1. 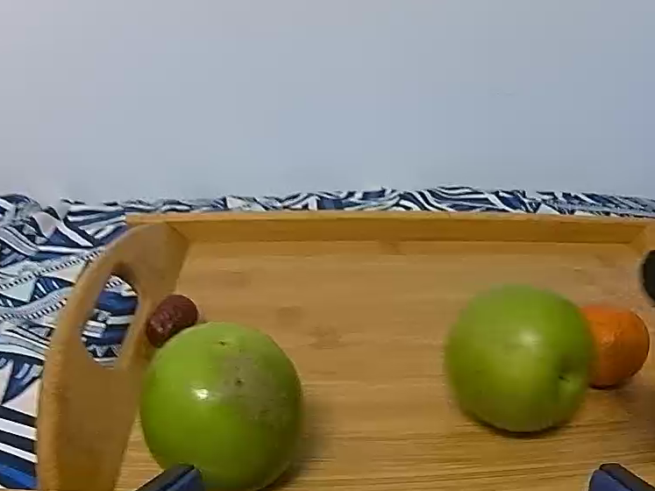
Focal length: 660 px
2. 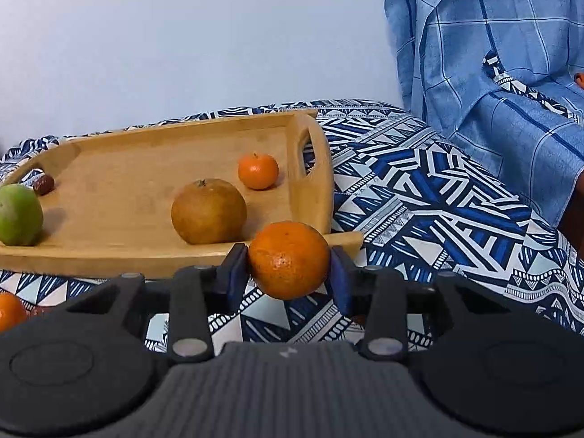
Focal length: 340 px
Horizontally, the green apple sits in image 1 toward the right.
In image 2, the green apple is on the left.
